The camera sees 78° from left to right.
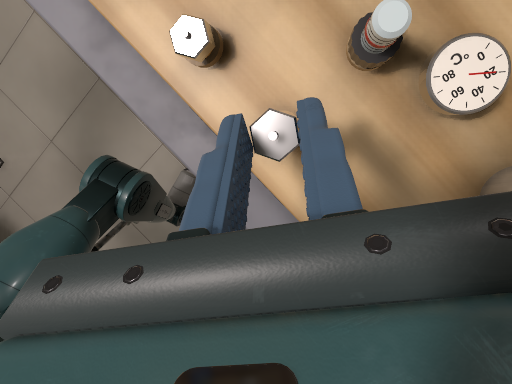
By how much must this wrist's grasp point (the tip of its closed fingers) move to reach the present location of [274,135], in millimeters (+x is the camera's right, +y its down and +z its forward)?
(0, 6, -10)

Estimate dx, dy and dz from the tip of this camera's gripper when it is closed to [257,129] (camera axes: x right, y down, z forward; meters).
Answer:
(-0.008, 0.002, -0.003)

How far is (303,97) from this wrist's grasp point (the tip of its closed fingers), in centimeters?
6.5

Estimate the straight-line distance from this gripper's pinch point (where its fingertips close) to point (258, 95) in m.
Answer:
0.07

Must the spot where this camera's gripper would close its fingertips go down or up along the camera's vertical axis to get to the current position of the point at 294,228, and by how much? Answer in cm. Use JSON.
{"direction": "down", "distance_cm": 3.9}

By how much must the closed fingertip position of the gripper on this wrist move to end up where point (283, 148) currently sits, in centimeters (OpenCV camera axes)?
(0.4, 1.1, -0.3)

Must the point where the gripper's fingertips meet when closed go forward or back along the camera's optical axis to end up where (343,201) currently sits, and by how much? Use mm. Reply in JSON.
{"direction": "back", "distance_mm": 63}

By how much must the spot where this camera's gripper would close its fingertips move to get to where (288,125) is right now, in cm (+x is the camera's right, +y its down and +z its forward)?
(0.6, 0.1, -0.6)

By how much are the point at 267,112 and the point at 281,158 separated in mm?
22

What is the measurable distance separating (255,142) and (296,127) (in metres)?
0.02

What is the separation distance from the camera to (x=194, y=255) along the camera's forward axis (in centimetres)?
6.8

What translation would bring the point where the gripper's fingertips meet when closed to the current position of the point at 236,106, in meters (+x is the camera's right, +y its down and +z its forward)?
(-0.021, -0.026, 0.062)

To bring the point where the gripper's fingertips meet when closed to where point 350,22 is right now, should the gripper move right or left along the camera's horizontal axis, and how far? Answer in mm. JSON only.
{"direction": "right", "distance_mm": 48}

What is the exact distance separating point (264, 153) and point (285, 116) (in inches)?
0.76

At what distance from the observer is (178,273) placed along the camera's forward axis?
6.5cm

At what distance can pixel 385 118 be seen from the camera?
7.78 inches

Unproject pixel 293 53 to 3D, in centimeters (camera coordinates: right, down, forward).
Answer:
(2.3, -8.6, 19.9)

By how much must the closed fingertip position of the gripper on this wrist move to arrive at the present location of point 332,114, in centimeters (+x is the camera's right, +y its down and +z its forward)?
(4.0, -1.8, 5.3)

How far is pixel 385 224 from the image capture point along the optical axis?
61mm

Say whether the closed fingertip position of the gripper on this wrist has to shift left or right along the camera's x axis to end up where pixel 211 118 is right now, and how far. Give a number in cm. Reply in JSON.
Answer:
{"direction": "left", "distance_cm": 3.8}
